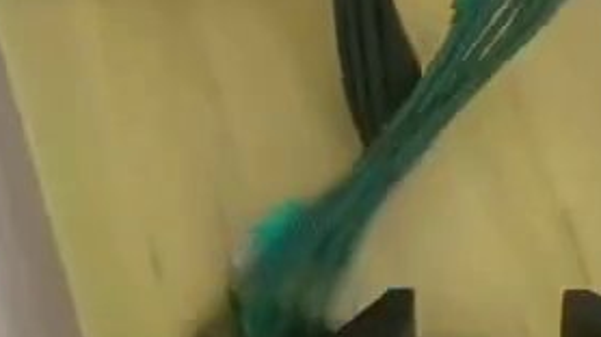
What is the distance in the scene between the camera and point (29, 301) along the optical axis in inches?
9.95

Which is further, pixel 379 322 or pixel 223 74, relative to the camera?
pixel 223 74

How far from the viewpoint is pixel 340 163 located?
10.76 inches

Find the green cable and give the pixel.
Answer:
[405,126]

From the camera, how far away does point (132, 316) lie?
255mm

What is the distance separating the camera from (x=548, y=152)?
28.3 cm

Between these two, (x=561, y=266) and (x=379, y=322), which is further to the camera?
(x=561, y=266)

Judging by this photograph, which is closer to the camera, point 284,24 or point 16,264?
point 16,264

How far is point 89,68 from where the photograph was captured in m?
0.27

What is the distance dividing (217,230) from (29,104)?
78mm

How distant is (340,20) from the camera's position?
23.4 cm

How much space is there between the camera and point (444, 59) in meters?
0.23

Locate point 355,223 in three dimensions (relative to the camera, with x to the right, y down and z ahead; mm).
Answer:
(21, 20, 253)

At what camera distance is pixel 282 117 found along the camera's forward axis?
27.3 centimetres

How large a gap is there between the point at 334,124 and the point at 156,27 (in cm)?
7.4

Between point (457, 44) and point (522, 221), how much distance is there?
8.6 cm

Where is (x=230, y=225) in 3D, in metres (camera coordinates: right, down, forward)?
(-0.024, 0.021, 0.264)

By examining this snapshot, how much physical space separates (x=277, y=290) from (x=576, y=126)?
0.14 m
